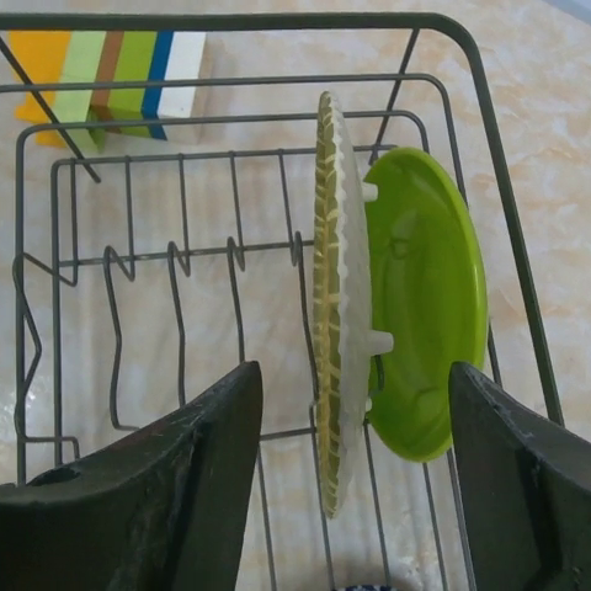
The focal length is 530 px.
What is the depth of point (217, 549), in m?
0.099
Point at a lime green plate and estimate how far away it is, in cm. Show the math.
Pixel: (426, 261)
Opposite edges: (425, 152), (429, 459)
Size in the image = sqrt((429 - 425)**2 + (459 - 152)**2) = 307 px
Physical size ~ 13.1 cm
Depth = focal length * physical size / size in the image = 530 * 13.1 / 307 = 22.6 cm
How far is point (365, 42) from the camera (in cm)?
38.7
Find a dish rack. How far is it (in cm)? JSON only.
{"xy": [49, 405], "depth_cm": 29.6}
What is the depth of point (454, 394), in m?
0.137
